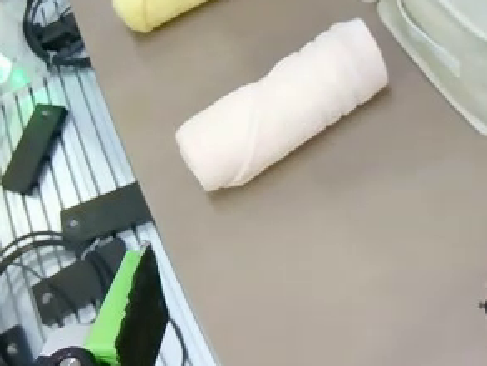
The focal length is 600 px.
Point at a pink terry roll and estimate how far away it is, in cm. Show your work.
Position in the image: (258, 123)
Edge pixels: (190, 168), (376, 47)
Apparent size = sqrt((376 - 190)**2 + (168 - 47)**2) = 222 px
Actual size ~ 21.4 cm
Depth = focal length * actual size / apparent size = 600 * 21.4 / 222 = 57.8 cm
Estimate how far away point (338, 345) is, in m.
0.505
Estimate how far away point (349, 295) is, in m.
0.528
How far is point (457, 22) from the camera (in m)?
0.495
